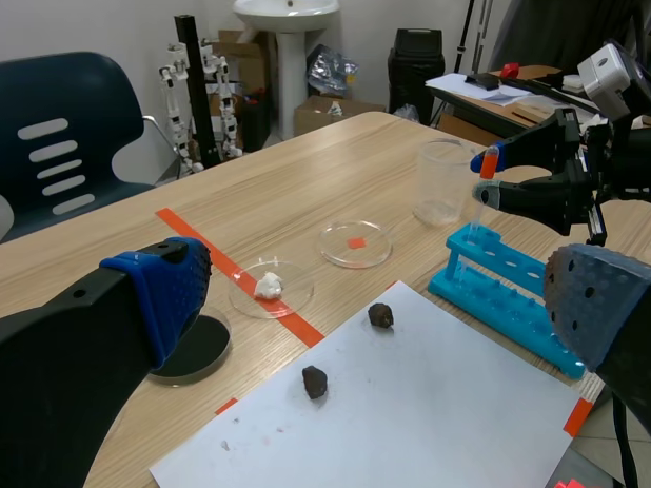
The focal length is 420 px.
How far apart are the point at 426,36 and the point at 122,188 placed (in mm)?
1649

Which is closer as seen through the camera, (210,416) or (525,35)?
(210,416)

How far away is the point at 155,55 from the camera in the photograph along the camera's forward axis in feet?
5.75

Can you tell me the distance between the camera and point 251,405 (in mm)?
337

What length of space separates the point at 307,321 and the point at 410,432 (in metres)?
0.14

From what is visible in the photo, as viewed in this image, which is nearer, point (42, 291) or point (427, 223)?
point (42, 291)

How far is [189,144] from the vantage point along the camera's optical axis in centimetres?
192.7

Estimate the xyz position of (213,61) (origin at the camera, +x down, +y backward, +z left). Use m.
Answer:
(-0.803, -1.843, 0.494)

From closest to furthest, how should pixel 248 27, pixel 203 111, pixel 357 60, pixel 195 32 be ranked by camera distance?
pixel 195 32
pixel 203 111
pixel 248 27
pixel 357 60

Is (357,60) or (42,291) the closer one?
(42,291)

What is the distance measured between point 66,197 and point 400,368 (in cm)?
103.6

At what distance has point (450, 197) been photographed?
52.8 centimetres

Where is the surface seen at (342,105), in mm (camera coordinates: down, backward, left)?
(-782, -2366, -99)

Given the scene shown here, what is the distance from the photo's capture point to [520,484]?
0.29 metres

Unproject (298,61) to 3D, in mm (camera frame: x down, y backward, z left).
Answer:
(-958, -2197, 141)

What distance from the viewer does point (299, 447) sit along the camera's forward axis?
1.015 feet

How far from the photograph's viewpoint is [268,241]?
517mm

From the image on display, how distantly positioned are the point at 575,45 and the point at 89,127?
1.43 m

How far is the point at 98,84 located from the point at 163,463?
0.97 m

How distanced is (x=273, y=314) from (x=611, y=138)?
32.8 cm

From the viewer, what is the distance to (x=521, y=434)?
12.55 inches

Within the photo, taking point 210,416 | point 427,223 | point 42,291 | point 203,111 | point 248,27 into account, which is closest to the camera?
point 210,416

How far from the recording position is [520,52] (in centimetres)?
139.8
